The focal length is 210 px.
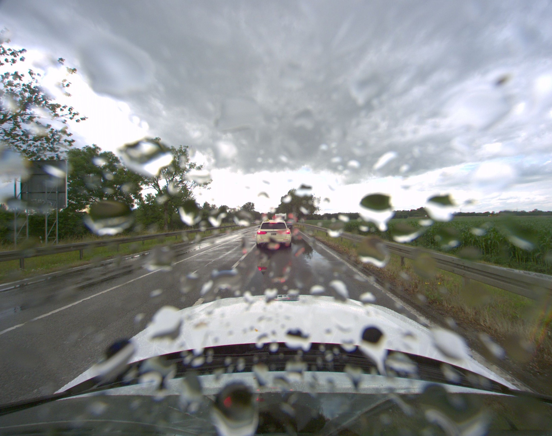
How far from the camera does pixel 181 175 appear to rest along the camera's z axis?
23.4 m

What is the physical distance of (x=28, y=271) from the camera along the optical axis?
697 centimetres

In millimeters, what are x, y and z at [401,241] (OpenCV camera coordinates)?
(10344, 2063, 17531)

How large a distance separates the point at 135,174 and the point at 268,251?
20.4m

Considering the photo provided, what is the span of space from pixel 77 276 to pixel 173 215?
46135mm

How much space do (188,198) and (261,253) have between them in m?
58.8

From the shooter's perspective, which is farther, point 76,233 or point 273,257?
point 76,233

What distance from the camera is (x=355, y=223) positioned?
101ft

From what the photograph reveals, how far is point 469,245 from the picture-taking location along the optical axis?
465 inches

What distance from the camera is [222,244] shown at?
515 inches

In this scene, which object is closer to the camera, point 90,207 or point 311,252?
point 311,252

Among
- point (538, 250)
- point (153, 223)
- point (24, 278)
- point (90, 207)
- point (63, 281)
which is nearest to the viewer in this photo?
point (24, 278)

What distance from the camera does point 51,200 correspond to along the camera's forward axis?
11185mm

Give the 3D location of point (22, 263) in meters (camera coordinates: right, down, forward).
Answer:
(-10.11, 1.80, 8.11)

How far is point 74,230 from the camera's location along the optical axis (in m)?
25.3

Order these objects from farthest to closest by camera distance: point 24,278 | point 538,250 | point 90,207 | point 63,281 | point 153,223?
point 153,223 > point 90,207 > point 538,250 > point 63,281 > point 24,278

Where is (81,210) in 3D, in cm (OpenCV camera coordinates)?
(-2512, -73, 2619)

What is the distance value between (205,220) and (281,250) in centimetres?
5042

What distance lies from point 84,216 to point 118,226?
207 inches

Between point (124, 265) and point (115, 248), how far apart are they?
182 centimetres

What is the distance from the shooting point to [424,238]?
15.6m

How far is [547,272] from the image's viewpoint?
26.8ft

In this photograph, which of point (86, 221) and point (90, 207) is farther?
point (90, 207)
